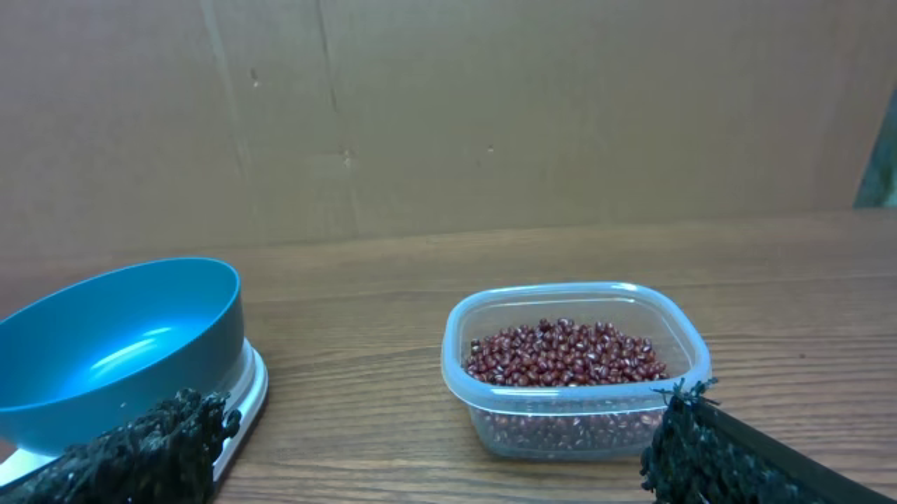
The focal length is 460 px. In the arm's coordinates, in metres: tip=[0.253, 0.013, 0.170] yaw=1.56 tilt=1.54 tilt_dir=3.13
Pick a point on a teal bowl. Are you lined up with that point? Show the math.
Teal bowl: pixel (132, 336)
Spot straight below the gripper: below the image
Offset right in the image ≈ -0.275 m
Offset up in the image ≈ 0.233 m
Image right, in the arm's axes = (cos(yaw), sin(yaw)) = (cos(1.56), sin(1.56)) = (0.011, 1.000)
Image up, in the arm's axes = (-sin(yaw), cos(yaw)) = (-1.000, 0.011)
Move = offset right × image right + offset up × image up = -0.275 × (0.011, 1.000) + 0.233 × (-1.000, 0.011) = (-0.236, -0.272) m
Target = tip + move = (0.253, 0.013) + (-0.236, -0.272) = (0.017, -0.259) m
Distance to move = √((-0.236)² + (-0.272)²) = 0.360 m
Lined up (within 0.02 m)? 0.360 ≥ 0.02, so no
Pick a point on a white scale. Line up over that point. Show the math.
White scale: pixel (244, 380)
Spot straight below the gripper: below the image
Offset right in the image ≈ -0.166 m
Offset up in the image ≈ 0.190 m
Image right, in the arm's axes = (cos(yaw), sin(yaw)) = (cos(1.56), sin(1.56)) = (0.011, 1.000)
Image up, in the arm's axes = (-sin(yaw), cos(yaw)) = (-1.000, 0.011)
Move = offset right × image right + offset up × image up = -0.166 × (0.011, 1.000) + 0.190 × (-1.000, 0.011) = (-0.192, -0.164) m
Target = tip + move = (0.253, 0.013) + (-0.192, -0.164) = (0.061, -0.151) m
Distance to move = √((-0.192)² + (-0.164)²) = 0.253 m
Lined up already (within 0.02 m)? 0.253 ≥ 0.02, so no
